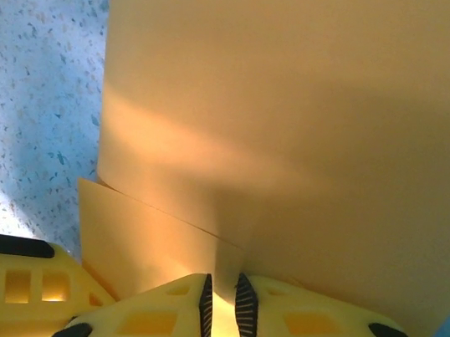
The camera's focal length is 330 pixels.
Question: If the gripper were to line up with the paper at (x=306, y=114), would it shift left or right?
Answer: It's right for the paper at (x=306, y=114).

